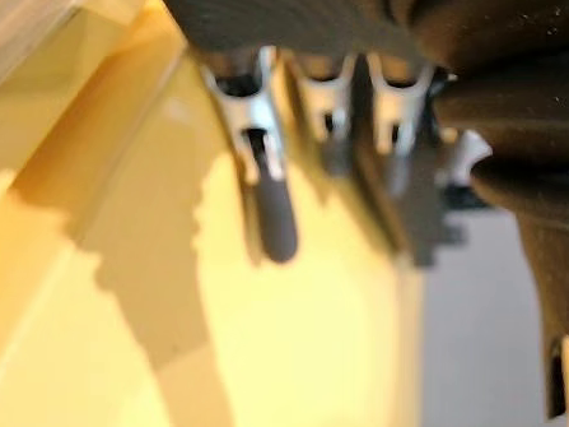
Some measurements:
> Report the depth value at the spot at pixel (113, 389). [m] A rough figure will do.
about 0.09 meters
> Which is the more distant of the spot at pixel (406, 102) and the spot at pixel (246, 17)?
the spot at pixel (406, 102)
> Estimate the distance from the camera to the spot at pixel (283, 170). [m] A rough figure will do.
about 0.13 meters
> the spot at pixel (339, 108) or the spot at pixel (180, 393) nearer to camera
the spot at pixel (180, 393)
